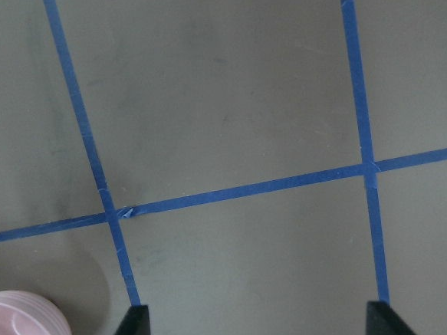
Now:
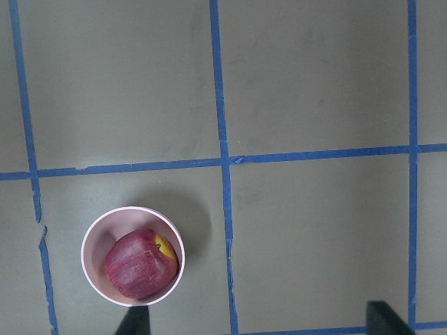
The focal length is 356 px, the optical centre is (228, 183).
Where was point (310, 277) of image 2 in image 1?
out of view
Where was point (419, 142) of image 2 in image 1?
[375, 158]
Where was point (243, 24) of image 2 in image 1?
[96, 25]
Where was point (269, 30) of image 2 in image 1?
[134, 28]
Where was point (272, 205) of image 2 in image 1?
[185, 265]
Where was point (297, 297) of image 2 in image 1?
out of view
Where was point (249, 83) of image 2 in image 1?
[121, 107]
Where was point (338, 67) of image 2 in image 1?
[242, 67]
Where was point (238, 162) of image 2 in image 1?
[129, 216]
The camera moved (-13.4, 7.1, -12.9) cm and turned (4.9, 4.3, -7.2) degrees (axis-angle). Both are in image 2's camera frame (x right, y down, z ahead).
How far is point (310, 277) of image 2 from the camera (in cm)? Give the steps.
Match in image 1: out of view, so can't triangulate
Estimated depth ≈ 46.9 cm
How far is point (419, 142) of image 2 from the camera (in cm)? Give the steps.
Match in image 1: (375, 158)
Lens distortion: small
With the camera's turn undone = (375, 158) rotated by (-4.9, -4.3, 7.2) degrees = (345, 205)
Shift in x = 345 - 419 = -74 px
Pixels from centre = 345 - 228 = 117 px
Depth = (focal length · move right - pixels from centre · move ahead) / shift = (356 · (-13.4) - 117 · (-12.9)) / (-74) = (-4770.4 - (-1509.3)) / (-74) = -3261.1 / (-74) = 44.1 cm
